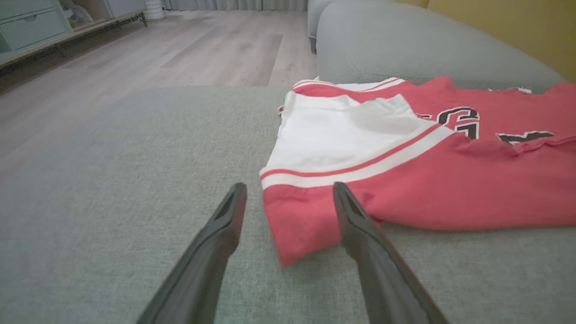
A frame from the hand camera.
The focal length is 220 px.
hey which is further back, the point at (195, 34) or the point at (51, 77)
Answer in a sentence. Of the point at (195, 34) and the point at (51, 77), the more remote from the camera is the point at (195, 34).
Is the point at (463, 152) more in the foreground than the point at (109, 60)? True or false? true
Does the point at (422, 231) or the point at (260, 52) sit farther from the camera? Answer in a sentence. Of the point at (422, 231) and the point at (260, 52), the one sitting further away is the point at (260, 52).
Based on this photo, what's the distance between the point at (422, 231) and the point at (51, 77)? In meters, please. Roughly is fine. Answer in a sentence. The point at (422, 231) and the point at (51, 77) sit about 2.0 meters from each other.
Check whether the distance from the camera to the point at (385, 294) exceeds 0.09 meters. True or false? false
